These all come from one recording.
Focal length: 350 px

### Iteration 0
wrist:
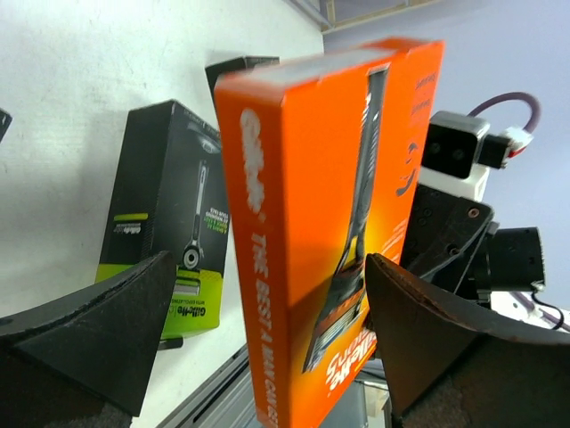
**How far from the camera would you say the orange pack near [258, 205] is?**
~0.099 metres

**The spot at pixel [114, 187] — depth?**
~0.292 metres


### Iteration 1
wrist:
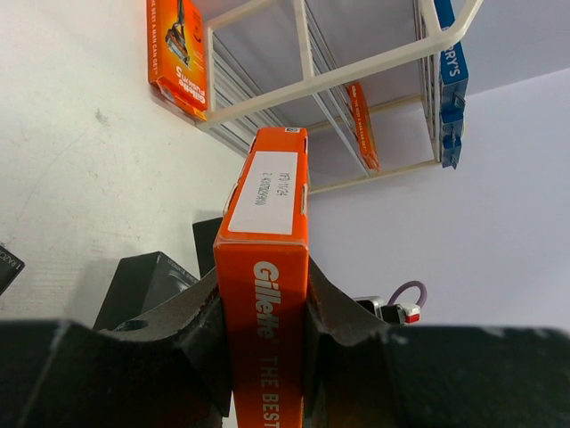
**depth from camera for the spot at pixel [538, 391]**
~0.030 metres

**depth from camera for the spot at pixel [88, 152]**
~0.353 metres

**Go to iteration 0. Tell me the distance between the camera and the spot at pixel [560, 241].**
~0.729 metres

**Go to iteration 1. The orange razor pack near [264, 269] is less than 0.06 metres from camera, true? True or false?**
False

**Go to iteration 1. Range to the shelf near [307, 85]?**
~0.475 metres

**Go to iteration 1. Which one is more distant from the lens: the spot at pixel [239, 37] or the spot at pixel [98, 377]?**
The spot at pixel [239, 37]

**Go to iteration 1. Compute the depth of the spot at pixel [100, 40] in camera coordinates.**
~0.396 metres

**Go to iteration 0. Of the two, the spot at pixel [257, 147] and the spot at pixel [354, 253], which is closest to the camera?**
The spot at pixel [257, 147]

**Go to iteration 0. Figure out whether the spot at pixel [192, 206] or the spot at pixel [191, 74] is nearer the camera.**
The spot at pixel [192, 206]

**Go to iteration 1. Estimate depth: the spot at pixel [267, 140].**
~0.148 metres

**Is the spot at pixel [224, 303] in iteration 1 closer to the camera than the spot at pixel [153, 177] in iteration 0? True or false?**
True

